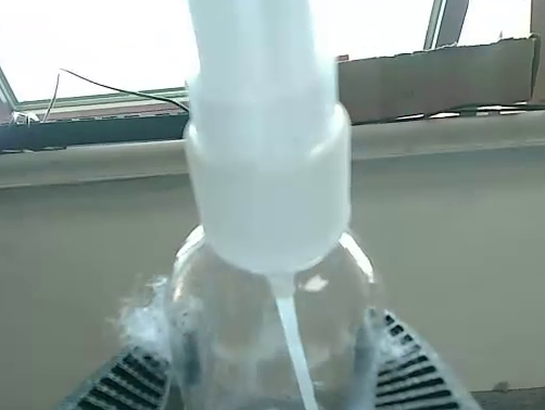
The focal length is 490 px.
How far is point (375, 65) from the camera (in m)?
0.403
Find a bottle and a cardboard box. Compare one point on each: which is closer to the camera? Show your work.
Bottle: at (274, 310), depth ≈ 10.0 cm
Cardboard box: at (428, 82), depth ≈ 40.2 cm
Depths: 10.0 < 40.2
Closer to the camera: bottle
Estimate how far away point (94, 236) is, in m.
0.471
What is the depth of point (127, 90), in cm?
83.8
